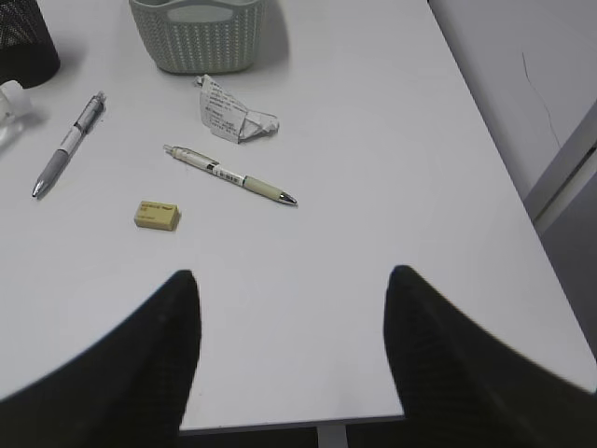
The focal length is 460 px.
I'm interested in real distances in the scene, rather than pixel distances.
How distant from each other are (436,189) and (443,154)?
0.167 ft

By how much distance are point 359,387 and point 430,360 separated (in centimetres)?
25.8

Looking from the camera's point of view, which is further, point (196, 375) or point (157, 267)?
point (157, 267)

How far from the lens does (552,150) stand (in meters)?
0.457

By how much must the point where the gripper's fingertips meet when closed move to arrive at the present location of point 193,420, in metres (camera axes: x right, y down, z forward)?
(-0.070, 0.118, 0.188)

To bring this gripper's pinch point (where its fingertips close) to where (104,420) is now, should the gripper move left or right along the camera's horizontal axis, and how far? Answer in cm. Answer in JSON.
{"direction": "left", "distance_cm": 2.5}

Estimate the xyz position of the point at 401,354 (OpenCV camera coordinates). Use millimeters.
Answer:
(24, 35, 108)

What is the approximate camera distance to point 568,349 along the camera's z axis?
35.6cm

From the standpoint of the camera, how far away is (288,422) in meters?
0.313

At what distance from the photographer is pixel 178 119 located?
0.487 m

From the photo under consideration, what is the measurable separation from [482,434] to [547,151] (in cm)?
46.3

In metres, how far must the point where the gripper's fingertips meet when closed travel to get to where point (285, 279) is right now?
0.259

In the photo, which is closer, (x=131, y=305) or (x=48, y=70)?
(x=131, y=305)

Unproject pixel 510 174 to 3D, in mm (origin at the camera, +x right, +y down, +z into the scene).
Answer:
(230, -36, 503)

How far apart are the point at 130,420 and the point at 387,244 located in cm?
34.9

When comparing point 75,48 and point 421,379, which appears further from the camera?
point 75,48

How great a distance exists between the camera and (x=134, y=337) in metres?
0.084

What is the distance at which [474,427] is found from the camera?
0.070m

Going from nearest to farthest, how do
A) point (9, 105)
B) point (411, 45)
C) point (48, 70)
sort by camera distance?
point (9, 105) < point (48, 70) < point (411, 45)

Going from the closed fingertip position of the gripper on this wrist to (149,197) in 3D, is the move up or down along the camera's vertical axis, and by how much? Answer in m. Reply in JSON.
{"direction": "up", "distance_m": 0.034}

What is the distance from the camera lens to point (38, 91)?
0.500m

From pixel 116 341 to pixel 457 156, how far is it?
44.8cm

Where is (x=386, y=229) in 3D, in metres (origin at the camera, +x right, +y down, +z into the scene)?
(0.078, 0.020, 0.416)

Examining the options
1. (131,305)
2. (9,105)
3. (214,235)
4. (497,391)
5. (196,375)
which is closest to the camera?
(497,391)

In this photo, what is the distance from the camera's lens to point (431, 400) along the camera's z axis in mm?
90

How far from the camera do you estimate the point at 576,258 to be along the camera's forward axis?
1.390 ft

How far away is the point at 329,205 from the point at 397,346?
0.319 metres
